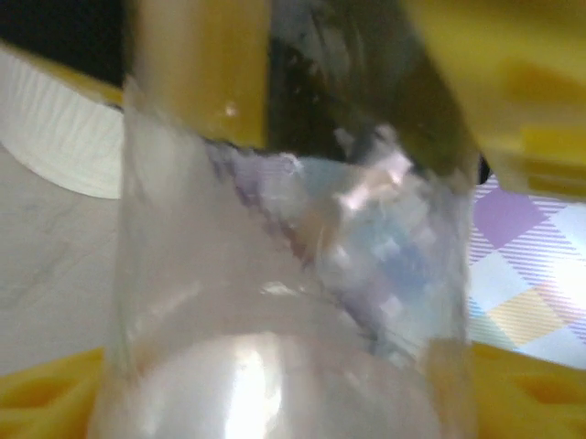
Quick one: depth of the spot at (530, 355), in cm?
62.3 centimetres or so.

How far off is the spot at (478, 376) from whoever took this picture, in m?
Somewhere near 0.072 metres.

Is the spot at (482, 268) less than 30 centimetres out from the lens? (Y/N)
N.

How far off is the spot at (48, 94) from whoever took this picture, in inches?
Approximately 13.3 inches.

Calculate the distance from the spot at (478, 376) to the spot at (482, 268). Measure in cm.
Somewhere around 61.8 centimetres.

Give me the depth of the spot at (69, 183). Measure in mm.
408 millimetres, roughly.

